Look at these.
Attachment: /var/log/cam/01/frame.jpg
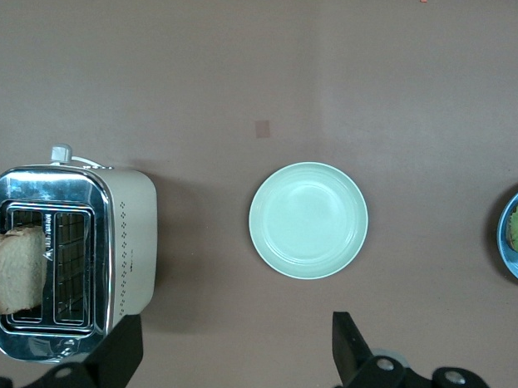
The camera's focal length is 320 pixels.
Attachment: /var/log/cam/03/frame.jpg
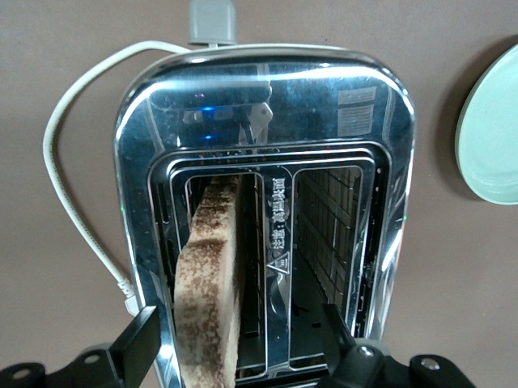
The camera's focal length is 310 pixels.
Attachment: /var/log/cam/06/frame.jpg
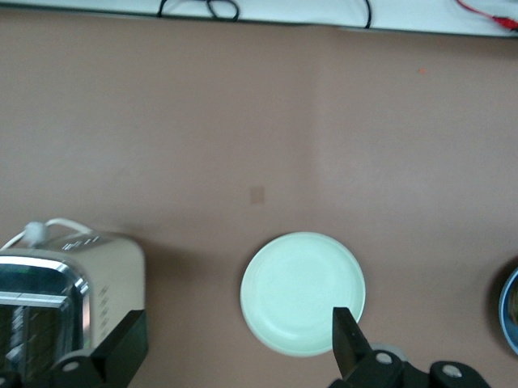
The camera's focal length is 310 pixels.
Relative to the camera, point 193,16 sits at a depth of 20.4 inches.
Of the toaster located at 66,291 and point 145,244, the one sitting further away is point 145,244.
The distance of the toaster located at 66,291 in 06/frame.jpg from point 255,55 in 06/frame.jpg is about 17.1 inches.
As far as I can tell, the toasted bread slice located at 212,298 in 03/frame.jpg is 5.1 inches from the camera.
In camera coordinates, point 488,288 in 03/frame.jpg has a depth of 18.7 inches.
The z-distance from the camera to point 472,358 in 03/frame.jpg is 20.9 inches.
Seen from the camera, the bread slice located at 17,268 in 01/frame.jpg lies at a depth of 14.7 inches.
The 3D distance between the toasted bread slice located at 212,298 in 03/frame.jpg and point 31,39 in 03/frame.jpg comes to 11.2 inches.
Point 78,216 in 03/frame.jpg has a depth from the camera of 12.8 inches.
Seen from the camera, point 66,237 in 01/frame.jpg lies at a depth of 16.2 inches.
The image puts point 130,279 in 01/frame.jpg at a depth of 17.4 inches.
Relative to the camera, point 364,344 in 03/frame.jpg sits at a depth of 4.7 inches.
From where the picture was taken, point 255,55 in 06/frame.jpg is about 20.5 inches away.
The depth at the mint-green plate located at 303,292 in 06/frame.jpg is 20.4 inches.
